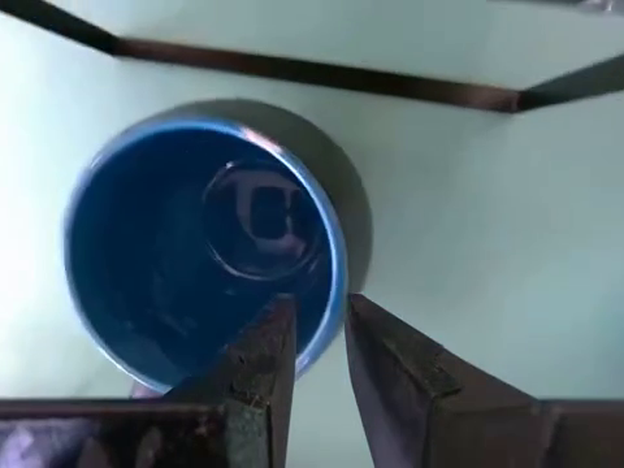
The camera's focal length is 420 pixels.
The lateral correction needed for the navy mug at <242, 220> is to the left.
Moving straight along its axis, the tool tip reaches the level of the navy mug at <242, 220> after 104 millimetres.
